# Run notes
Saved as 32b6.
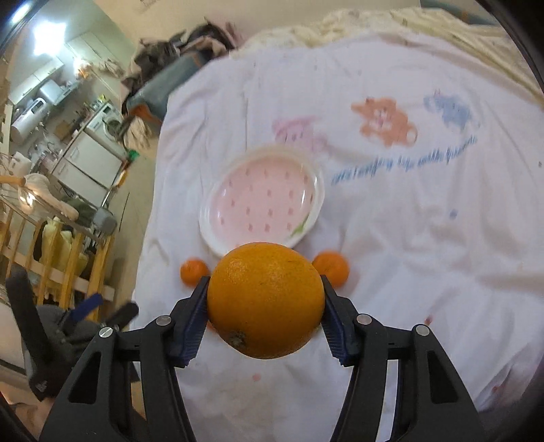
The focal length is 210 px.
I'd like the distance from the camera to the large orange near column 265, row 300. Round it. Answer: Judging by eye, the large orange near column 265, row 300 is 0.08 m from the camera.
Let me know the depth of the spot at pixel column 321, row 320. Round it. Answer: The image puts the spot at pixel column 321, row 320 at a depth of 0.09 m.
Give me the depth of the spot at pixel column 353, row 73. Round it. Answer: The spot at pixel column 353, row 73 sits 0.37 m from the camera.
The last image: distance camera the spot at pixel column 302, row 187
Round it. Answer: The spot at pixel column 302, row 187 is at a depth of 0.31 m.
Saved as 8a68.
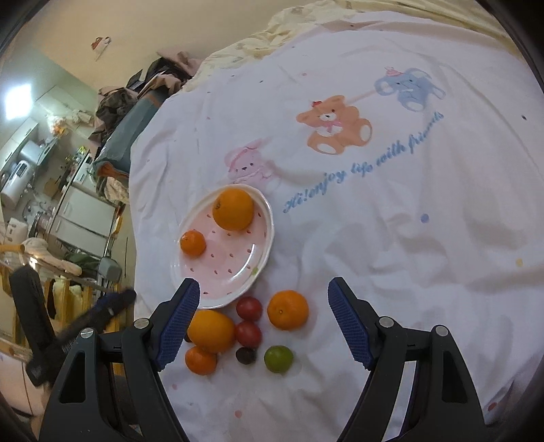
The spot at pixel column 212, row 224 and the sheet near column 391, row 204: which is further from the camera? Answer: Of the spot at pixel column 212, row 224 and the sheet near column 391, row 204, the more distant from the viewpoint is the spot at pixel column 212, row 224.
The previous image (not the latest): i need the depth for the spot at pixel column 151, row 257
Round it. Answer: The estimated depth of the spot at pixel column 151, row 257 from the camera is 0.34 m.
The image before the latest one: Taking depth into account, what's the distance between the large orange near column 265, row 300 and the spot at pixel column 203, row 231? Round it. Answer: The real-world distance between the large orange near column 265, row 300 and the spot at pixel column 203, row 231 is approximately 0.25 m.
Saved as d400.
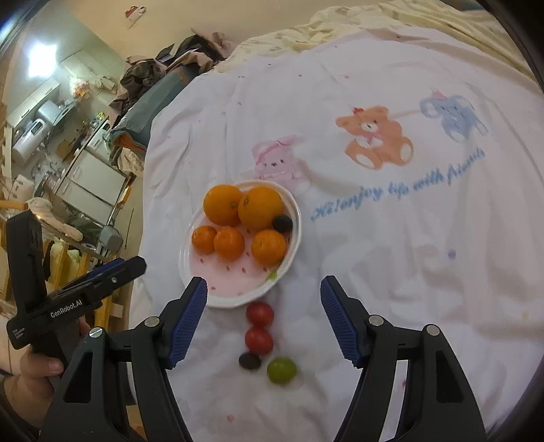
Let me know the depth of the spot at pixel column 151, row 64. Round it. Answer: The spot at pixel column 151, row 64 has a depth from the camera of 0.57 m.
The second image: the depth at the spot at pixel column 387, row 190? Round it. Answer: The spot at pixel column 387, row 190 sits 0.21 m from the camera.
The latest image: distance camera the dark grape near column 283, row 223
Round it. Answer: The camera sees the dark grape near column 283, row 223 at a depth of 0.26 m.
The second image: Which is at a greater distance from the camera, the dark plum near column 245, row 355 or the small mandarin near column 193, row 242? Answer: Of the dark plum near column 245, row 355 and the small mandarin near column 193, row 242, the one with the larger depth is the small mandarin.
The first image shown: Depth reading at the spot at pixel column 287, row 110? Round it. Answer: Along the camera's viewing axis, the spot at pixel column 287, row 110 is 0.40 m out.
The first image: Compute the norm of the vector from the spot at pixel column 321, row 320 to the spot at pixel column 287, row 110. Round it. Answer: As the crow flies, the spot at pixel column 321, row 320 to the spot at pixel column 287, row 110 is 0.43 m.
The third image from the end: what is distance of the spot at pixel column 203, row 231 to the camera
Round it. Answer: The distance between the lens and the spot at pixel column 203, row 231 is 0.31 m.
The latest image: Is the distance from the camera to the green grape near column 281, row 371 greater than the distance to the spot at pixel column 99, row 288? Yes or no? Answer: yes
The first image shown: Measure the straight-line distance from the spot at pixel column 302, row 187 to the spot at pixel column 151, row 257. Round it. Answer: The spot at pixel column 302, row 187 and the spot at pixel column 151, row 257 sit about 0.29 m from each other.
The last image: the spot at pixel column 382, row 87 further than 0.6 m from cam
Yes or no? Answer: no
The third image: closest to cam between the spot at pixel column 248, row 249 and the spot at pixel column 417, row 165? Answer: Of the spot at pixel column 248, row 249 and the spot at pixel column 417, row 165, nearest the camera position is the spot at pixel column 417, row 165.
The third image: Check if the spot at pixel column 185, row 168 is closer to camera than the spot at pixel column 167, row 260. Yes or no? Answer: no
